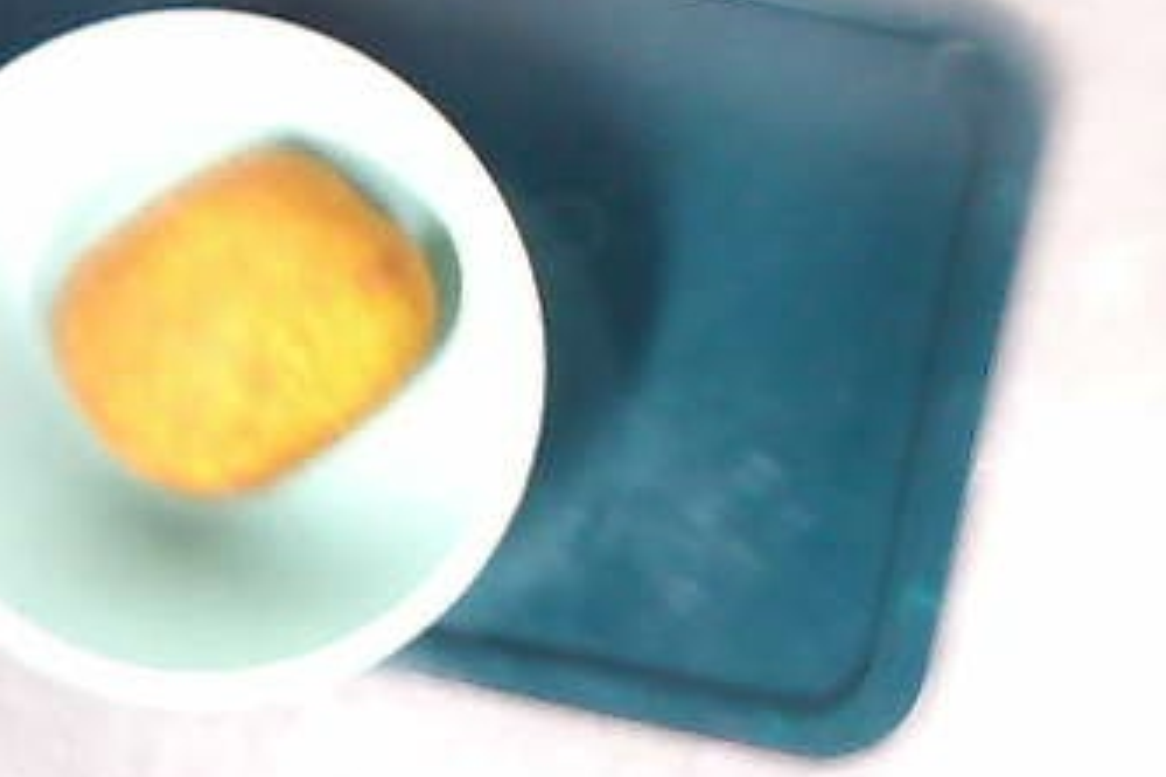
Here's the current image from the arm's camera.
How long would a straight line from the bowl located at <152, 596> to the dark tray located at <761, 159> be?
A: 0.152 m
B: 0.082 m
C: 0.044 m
A
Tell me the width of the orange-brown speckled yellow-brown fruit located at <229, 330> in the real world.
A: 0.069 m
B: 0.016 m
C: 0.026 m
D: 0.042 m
A
